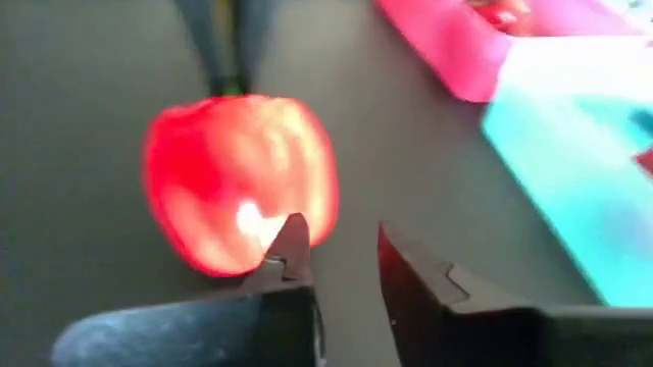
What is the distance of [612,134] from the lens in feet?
0.99

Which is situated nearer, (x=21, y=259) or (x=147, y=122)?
(x=21, y=259)

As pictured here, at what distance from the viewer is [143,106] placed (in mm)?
240

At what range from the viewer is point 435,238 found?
202 millimetres

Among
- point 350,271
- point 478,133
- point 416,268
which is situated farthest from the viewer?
point 478,133

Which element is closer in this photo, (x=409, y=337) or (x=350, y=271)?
(x=409, y=337)

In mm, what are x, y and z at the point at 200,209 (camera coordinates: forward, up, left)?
(144, -10, 55)

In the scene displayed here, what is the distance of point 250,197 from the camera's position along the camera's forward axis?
0.443ft

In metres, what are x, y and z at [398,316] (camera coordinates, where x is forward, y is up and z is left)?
(0.085, -0.034, -0.018)

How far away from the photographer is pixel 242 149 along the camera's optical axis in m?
0.13

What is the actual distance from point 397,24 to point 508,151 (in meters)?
0.22

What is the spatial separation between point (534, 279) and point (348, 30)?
0.986 ft

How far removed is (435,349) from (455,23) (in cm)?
30.1

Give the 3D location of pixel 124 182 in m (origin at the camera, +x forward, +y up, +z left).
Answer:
(0.196, 0.001, 0.121)

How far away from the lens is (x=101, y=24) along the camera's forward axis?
0.30m

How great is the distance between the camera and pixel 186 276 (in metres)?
0.17

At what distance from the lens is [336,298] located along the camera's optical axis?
0.556ft

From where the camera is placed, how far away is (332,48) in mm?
333

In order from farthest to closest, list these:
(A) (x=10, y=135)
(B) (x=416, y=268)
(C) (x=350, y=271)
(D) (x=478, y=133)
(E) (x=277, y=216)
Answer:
1. (D) (x=478, y=133)
2. (A) (x=10, y=135)
3. (C) (x=350, y=271)
4. (E) (x=277, y=216)
5. (B) (x=416, y=268)

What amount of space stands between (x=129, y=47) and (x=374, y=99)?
218 mm

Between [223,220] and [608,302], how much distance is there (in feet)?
0.70

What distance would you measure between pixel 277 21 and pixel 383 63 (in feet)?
0.41

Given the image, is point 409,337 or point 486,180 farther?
point 486,180
